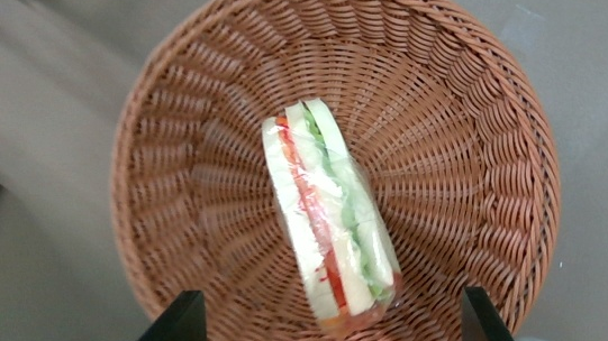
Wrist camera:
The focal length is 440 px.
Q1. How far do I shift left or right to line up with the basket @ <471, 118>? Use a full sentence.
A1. The lateral move that lines the hand up with the basket @ <471, 118> is 0.091 m to the right.

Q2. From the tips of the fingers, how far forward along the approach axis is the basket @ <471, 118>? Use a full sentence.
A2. Only counting the approach direction, the basket @ <471, 118> is forward of the fingertip plane by 0.159 m.

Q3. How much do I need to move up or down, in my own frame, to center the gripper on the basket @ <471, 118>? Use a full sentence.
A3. To line the gripper up with the basket @ <471, 118> in its own frame, it must move 0.039 m up.

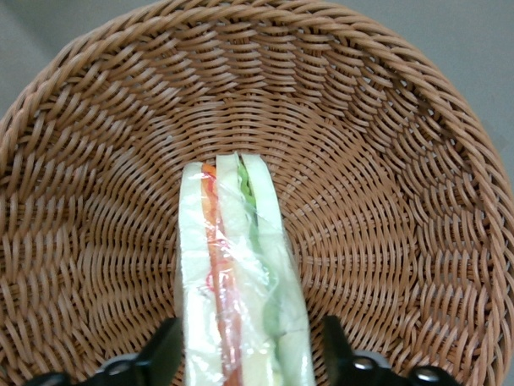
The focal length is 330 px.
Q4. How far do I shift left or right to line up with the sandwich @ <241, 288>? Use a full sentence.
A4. The lateral move that lines the hand up with the sandwich @ <241, 288> is 0.001 m to the left.

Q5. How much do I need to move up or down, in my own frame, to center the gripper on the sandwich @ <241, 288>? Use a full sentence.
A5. To line the gripper up with the sandwich @ <241, 288> in its own frame, it must move 0.024 m up.

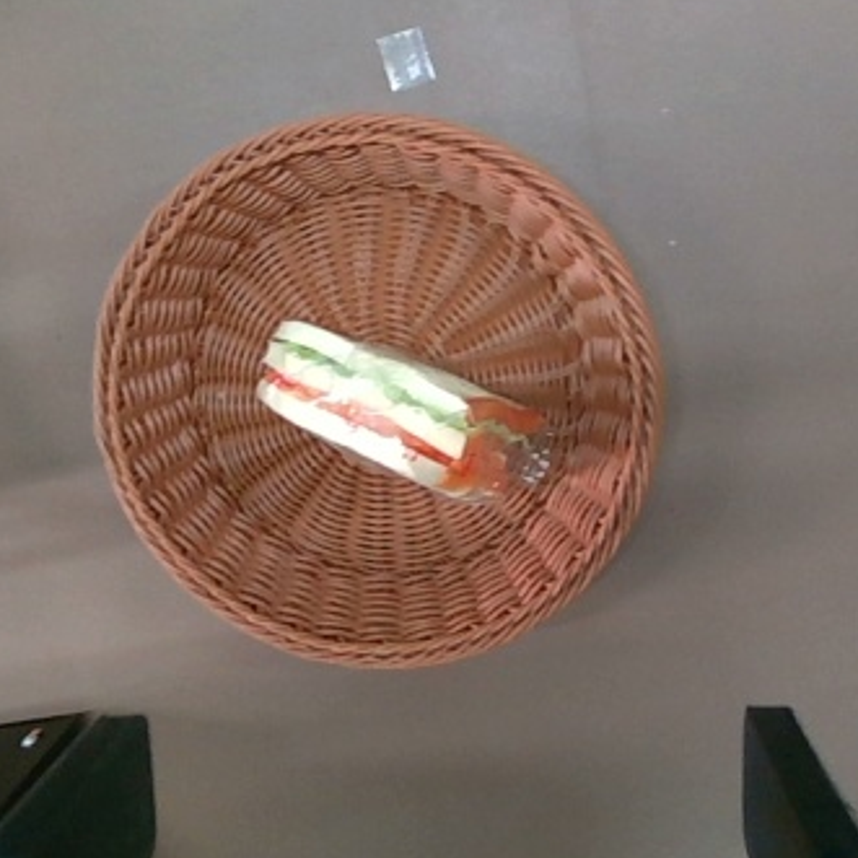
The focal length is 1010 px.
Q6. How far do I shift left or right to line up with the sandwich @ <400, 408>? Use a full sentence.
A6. The lateral move that lines the hand up with the sandwich @ <400, 408> is 0.041 m to the left.

